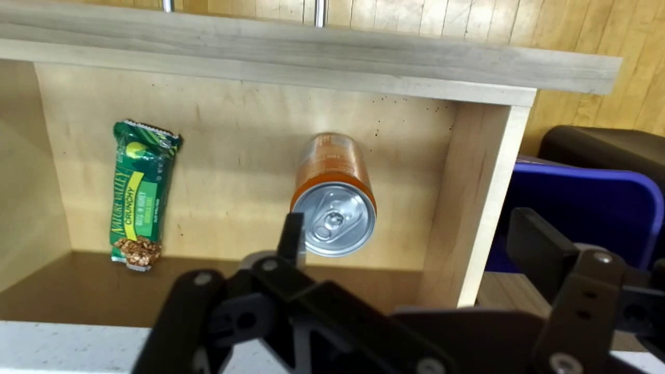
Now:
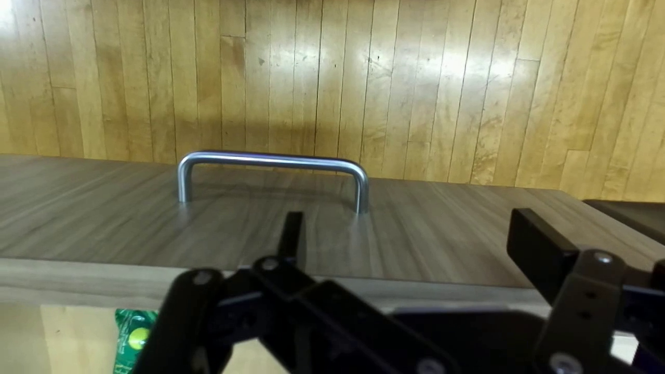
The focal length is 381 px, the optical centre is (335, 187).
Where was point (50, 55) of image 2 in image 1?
out of view
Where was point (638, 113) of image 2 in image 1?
[615, 39]
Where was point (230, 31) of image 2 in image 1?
out of view
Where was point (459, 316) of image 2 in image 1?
on the gripper
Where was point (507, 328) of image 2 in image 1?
on the gripper
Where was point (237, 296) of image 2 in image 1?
on the gripper
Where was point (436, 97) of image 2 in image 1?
[421, 17]
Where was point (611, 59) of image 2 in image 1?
out of view
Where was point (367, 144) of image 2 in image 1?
hidden
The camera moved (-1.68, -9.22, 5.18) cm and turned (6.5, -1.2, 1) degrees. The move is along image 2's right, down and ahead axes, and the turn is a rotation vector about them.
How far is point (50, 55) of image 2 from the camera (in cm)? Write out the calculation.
In image 1: out of view, so can't triangulate
Estimated depth ≈ 87.4 cm
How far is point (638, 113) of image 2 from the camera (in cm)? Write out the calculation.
In image 1: (615, 39)
Lens distortion: small
Without the rotation = (615, 39) rotated by (-6.5, 1.2, -1) degrees = (614, 80)
Parallax in y = 80 - 113 = -33 px
Pixels from centre = 80 - 187 = -107 px
Depth = (focal length · move down - pixels from centre · move ahead) / parallax = (381 · (-9.22) - (-107) · 5.18) / (-33) = (-3512.82 - (-554.26)) / (-33) = -2958.56 / (-33) = 89.7 cm
